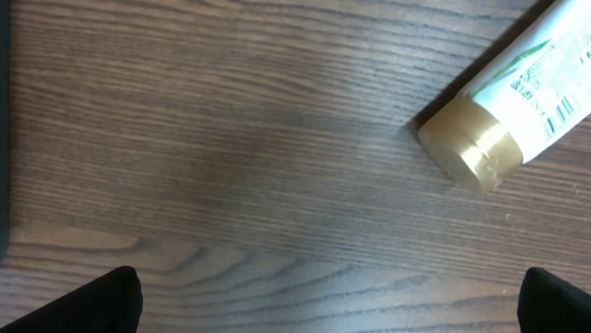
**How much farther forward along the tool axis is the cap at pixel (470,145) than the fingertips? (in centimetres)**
Looks like 8.5 centimetres.

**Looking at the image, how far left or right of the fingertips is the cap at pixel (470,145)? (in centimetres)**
About 6.9 centimetres right.

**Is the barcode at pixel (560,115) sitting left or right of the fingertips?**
Hmm, right.

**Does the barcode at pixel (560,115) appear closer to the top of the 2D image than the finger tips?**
Yes.

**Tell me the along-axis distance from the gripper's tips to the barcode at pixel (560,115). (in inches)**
3.7 inches.

